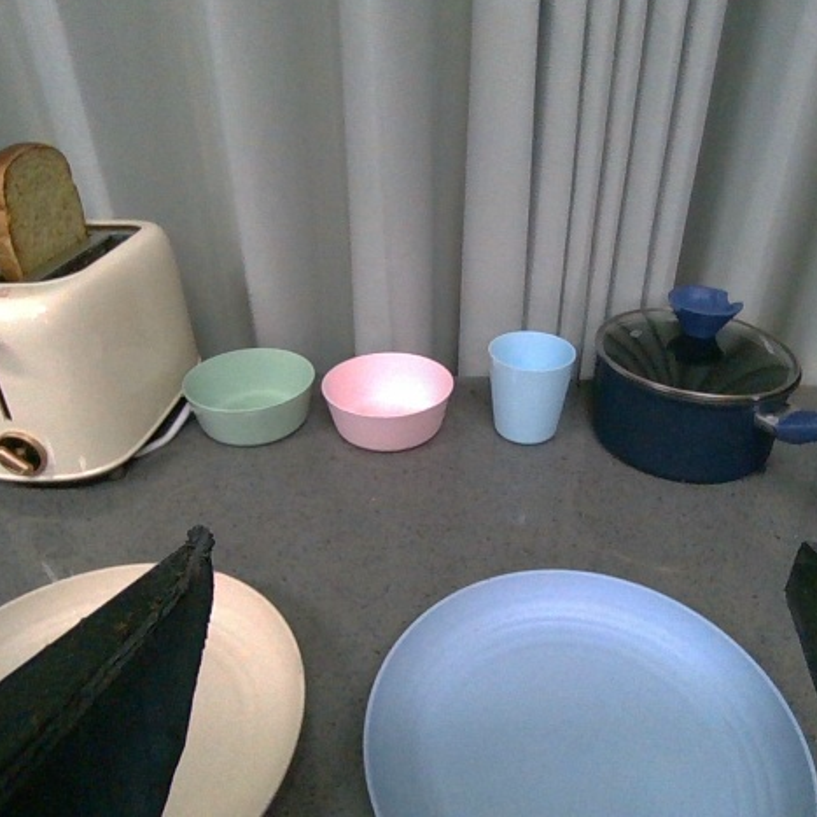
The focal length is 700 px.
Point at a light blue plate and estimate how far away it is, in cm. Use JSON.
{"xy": [585, 711], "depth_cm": 38.7}
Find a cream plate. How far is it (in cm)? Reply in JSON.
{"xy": [256, 669], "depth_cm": 39.3}
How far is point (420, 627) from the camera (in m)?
0.41
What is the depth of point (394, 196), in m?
0.63
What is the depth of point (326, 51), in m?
0.60
